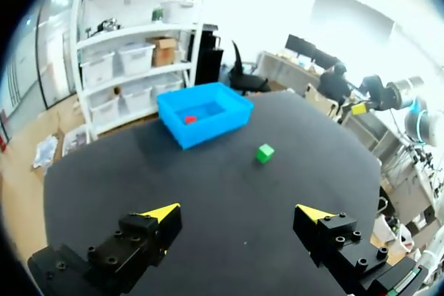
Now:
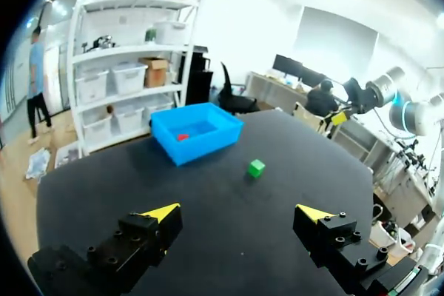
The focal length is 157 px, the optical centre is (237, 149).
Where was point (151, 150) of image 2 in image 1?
[157, 133]
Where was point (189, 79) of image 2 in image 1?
[199, 57]
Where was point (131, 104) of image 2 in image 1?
[139, 84]
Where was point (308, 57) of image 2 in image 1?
[321, 39]
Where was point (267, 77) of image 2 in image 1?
[279, 56]
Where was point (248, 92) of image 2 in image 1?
[259, 70]
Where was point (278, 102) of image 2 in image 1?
[290, 82]
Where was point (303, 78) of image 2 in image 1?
[316, 60]
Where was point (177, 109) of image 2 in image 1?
[185, 90]
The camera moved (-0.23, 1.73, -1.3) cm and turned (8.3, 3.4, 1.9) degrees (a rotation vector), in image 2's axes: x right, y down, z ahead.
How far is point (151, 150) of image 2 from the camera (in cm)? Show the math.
Same point in image 1: (157, 133)
Lens distortion: too large to triangulate
Estimated depth: about 37.2 cm
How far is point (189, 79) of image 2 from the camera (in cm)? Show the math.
Same point in image 1: (199, 57)
Lens distortion: too large to triangulate
Estimated depth: about 160.5 cm
